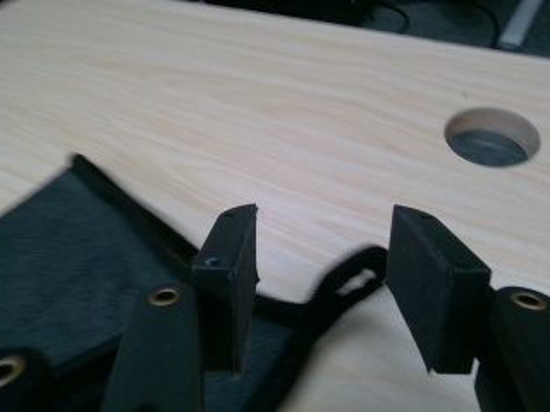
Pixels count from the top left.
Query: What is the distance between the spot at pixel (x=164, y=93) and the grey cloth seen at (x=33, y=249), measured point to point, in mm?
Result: Looks like 145 mm.
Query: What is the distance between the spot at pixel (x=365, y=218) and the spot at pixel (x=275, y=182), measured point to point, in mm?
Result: Looks like 56 mm.
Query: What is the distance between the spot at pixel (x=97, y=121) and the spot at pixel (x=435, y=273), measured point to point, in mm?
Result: Looks like 277 mm.
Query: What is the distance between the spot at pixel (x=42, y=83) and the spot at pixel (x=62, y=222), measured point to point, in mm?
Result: Looks like 183 mm.
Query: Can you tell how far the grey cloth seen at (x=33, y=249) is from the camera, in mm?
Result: 208 mm.
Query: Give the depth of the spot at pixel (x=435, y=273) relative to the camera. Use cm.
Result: 7.6 cm.
